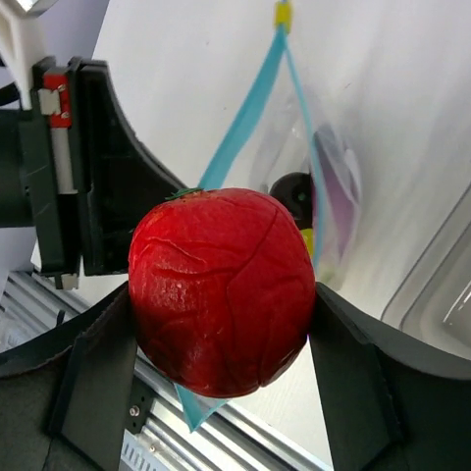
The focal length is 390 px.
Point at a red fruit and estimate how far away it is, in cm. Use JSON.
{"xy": [221, 274], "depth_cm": 10.9}
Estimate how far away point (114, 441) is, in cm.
10.8
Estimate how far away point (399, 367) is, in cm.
6.8
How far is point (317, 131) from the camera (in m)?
0.437
